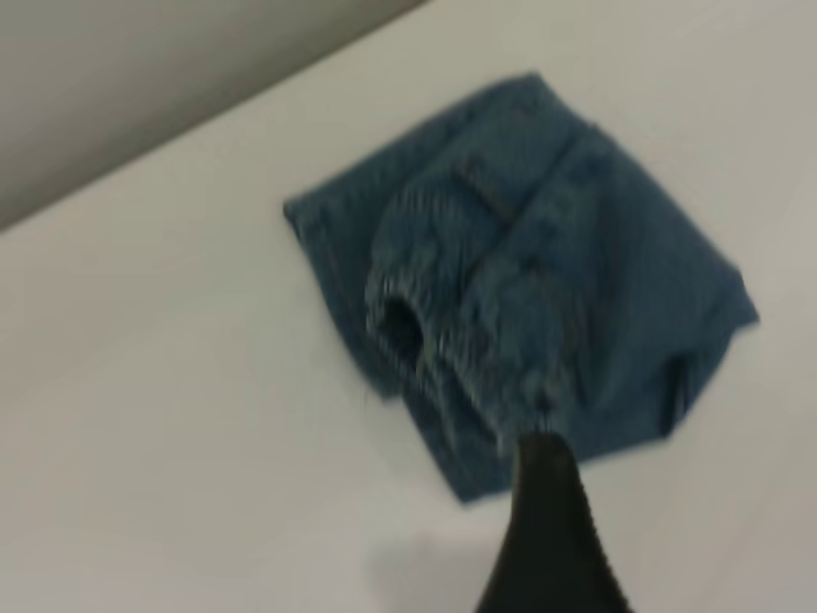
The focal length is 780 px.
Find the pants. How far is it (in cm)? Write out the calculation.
Location: (524, 268)
Edges: (430, 118), (624, 448)
Size in the image = sqrt((624 - 430)**2 + (448 - 118)**2) = 383 px
Real size ~ 30.8 cm
Distance = focal length * real size / size in the image = 780 * 30.8 / 383 = 62.7 cm
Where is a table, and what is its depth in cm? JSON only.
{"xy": [153, 422], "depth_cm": 59.1}
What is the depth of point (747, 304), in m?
0.57
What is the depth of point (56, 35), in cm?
56.7
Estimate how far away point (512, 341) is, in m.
0.56
